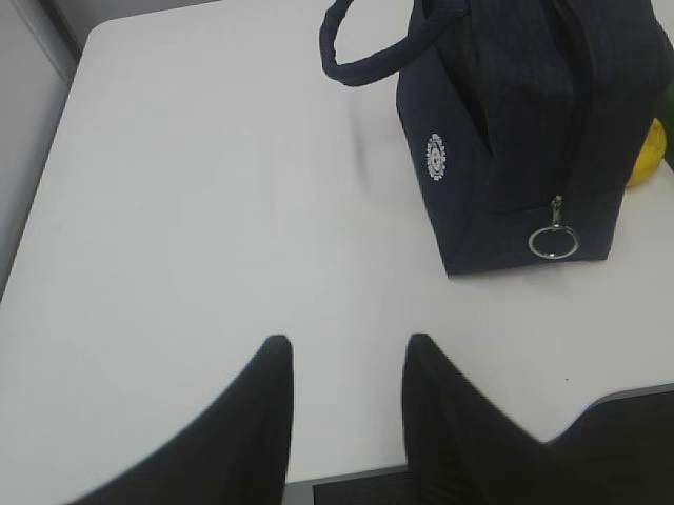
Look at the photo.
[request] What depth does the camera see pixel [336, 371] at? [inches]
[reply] 14.7
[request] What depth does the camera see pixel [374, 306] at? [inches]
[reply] 15.8
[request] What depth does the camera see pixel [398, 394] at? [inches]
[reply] 14.1
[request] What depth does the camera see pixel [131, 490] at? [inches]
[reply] 2.5
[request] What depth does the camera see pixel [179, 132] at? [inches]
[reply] 22.1
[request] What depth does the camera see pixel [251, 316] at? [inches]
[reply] 16.2
